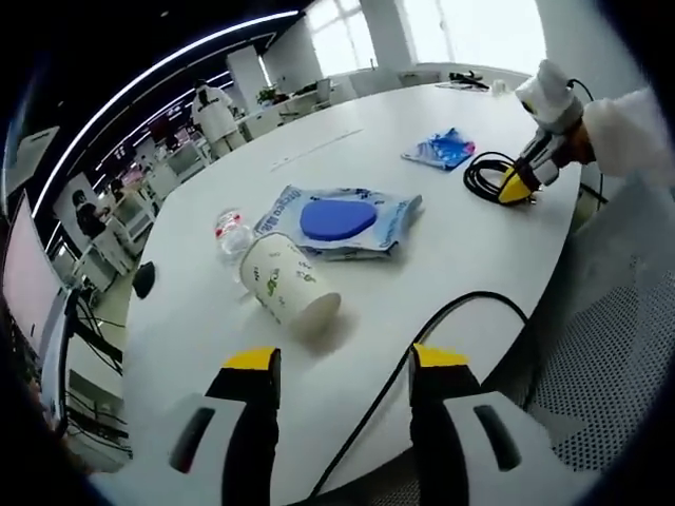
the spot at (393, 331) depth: 18.0 cm
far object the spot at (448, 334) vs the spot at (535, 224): The spot at (535, 224)
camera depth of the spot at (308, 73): 381.8 cm
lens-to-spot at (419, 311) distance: 18.7 cm
